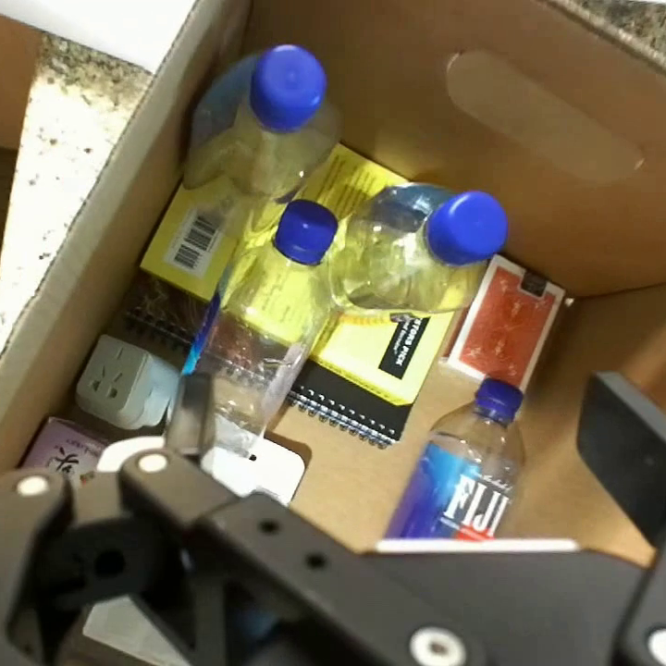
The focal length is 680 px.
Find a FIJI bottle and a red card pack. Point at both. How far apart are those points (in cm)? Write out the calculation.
FIJI bottle: pixel (461, 472), depth: about 45.7 cm
Red card pack: pixel (507, 325), depth: about 50.0 cm
Offset in the image plane: about 11.0 cm
Depth offset = 50.0 - 45.7 = 4.3 cm
Total distance = sqrt(offset in the image plane^2 + depth offset^2) = sqrt(11.0^2 + 4.3^2) = 11.8 cm
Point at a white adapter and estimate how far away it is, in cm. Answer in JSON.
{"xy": [123, 381], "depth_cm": 42.4}
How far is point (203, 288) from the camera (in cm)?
44.2
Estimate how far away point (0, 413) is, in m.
0.259
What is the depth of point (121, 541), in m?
0.113
